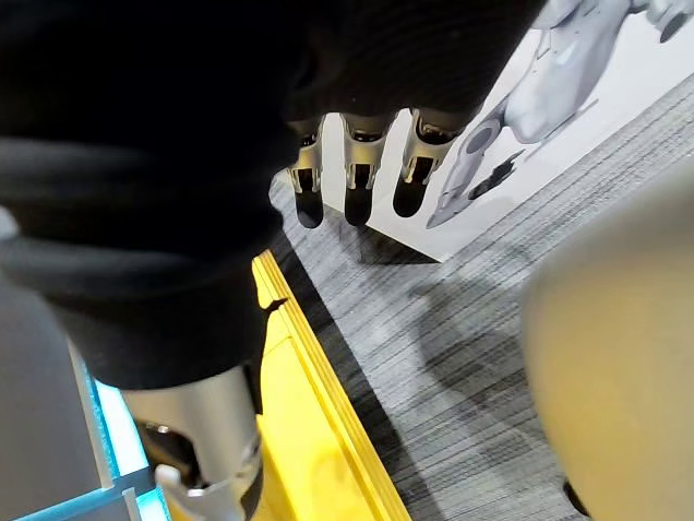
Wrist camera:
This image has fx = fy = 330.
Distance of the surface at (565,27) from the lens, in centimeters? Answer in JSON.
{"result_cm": 24.8}
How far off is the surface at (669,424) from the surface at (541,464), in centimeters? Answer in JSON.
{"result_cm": 50.2}
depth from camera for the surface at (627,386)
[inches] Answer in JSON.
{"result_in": 4.4}
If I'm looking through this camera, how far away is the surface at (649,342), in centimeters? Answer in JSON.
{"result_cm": 10.7}
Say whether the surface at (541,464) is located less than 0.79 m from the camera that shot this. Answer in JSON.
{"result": true}
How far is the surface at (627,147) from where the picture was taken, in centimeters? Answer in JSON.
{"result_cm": 47.5}
